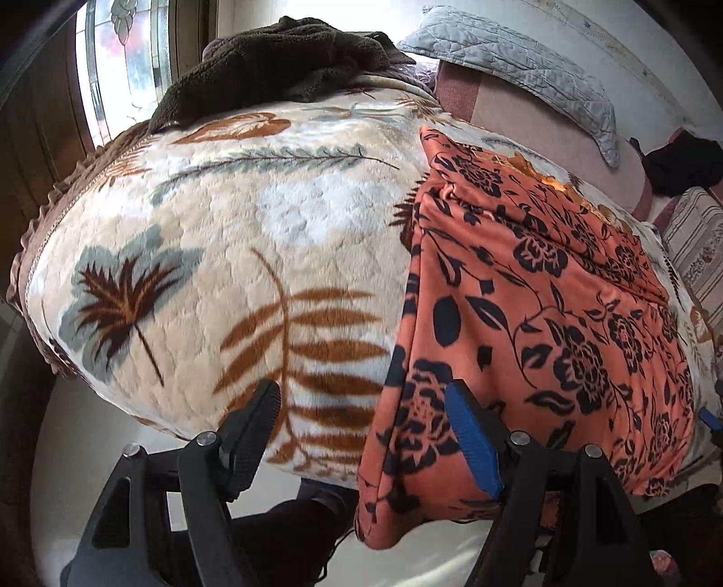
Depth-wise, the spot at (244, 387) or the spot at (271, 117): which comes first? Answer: spot at (244, 387)
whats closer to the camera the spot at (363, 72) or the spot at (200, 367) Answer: spot at (200, 367)
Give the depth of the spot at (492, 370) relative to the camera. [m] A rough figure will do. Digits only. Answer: 0.15
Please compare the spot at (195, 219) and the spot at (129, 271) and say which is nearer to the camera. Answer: spot at (129, 271)
